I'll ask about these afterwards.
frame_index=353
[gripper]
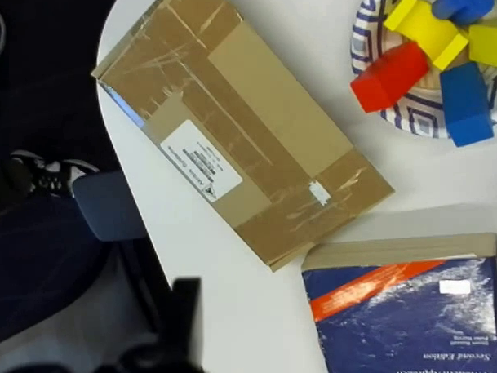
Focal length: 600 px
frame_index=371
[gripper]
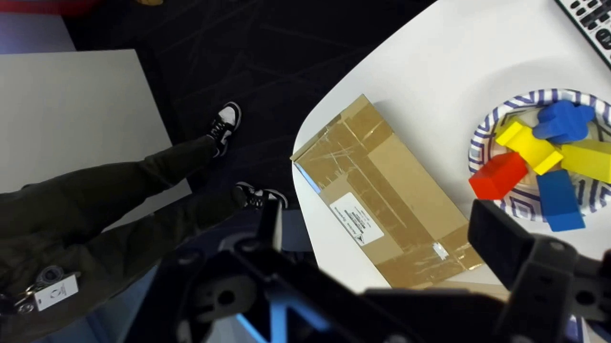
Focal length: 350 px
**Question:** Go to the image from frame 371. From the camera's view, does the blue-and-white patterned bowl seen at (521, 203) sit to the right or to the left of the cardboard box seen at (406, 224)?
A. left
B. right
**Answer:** B

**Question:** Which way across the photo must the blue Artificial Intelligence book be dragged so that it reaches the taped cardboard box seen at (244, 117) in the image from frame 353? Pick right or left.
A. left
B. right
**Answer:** A

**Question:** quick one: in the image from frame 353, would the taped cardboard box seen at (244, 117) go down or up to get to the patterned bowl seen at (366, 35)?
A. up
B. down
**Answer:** A

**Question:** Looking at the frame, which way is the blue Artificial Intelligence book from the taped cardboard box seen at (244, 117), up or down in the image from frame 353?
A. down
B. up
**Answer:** A

